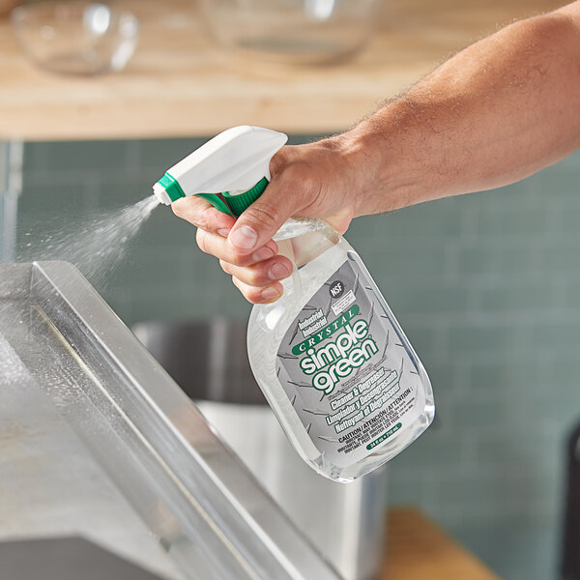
Q: Estimate how far the clear plastic bottle seen at column 319, row 328 lies from the bottle label seen at column 350, row 368 in the physical scene.
A) 4 cm B) 2 cm
A: A) 4 cm
Q: Depth of the spray nozzle from the viewer?
A) 11 cm B) 23 cm C) 47 cm D) 95 cm
A: D) 95 cm
Q: whether the point at column 502, row 127 is farther from the viewer than the clear plastic bottle seen at column 319, row 328
A) Yes B) No
A: A) Yes
